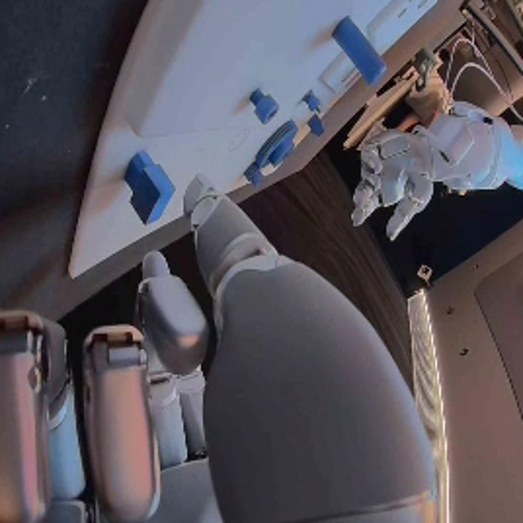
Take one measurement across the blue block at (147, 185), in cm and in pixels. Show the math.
Physical span ≈ 2.1 cm
Opposite edges: (130, 197), (165, 174)
Span in the image = √((165 - 130)² + (197 - 174)²) = 42 px
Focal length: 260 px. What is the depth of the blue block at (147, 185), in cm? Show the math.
Distance = focal length · physical span / span in the image = 260 · 2.1 / 42 = 13.0 cm
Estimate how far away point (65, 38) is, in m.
0.055
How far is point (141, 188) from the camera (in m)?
0.127
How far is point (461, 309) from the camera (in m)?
2.010
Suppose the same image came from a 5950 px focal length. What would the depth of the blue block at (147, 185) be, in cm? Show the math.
Distance = focal length · physical span / span in the image = 5950 · 2.1 / 42 = 297.5 cm
